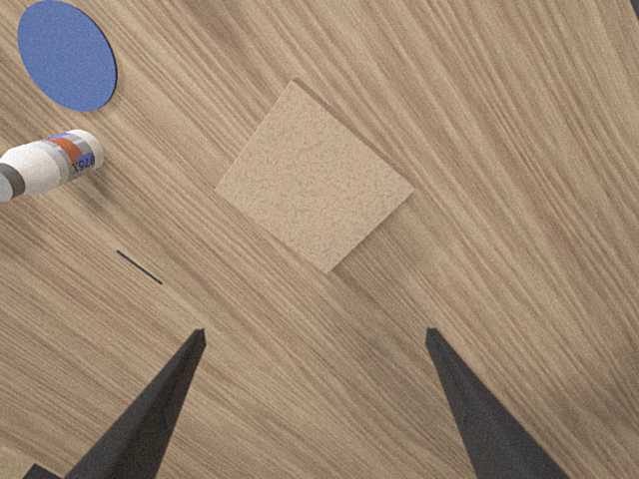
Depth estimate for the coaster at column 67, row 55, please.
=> 33.2 cm.
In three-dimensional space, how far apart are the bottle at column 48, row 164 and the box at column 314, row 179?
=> Close to 23.7 cm.
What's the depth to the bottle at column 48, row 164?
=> Roughly 31.5 cm from the viewpoint.
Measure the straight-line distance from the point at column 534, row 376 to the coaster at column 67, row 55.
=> They're about 64.3 cm apart.
